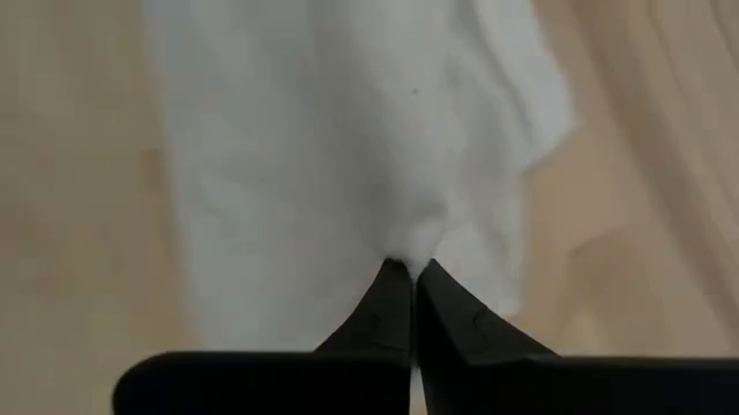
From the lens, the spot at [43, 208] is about 240 millimetres away.
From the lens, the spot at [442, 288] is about 82 millimetres away.
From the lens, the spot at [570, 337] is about 243 millimetres away.
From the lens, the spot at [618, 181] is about 246 millimetres away.
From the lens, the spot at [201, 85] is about 240 millimetres away.
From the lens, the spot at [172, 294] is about 240 millimetres away.
